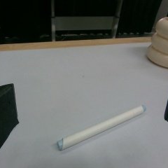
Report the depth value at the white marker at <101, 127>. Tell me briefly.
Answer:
Approximately 8.2 in.
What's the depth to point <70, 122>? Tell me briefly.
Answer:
Close to 8.5 in.
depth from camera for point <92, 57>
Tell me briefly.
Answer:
It's about 15.2 in away.
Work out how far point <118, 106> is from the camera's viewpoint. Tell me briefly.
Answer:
Looks like 10.0 in.
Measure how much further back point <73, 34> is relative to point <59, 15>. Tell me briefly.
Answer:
It's 16.4 in farther away.
